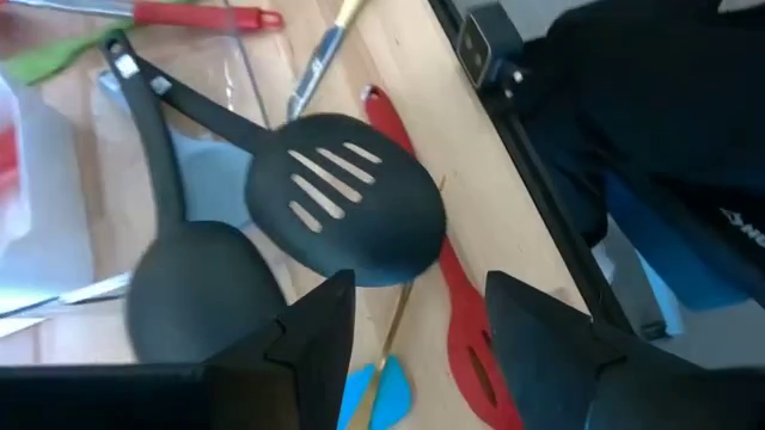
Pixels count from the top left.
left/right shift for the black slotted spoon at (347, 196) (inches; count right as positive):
-1
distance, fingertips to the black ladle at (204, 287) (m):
0.10
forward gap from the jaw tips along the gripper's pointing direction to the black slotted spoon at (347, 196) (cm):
5
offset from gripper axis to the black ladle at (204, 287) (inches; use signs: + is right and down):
(-3, 1)
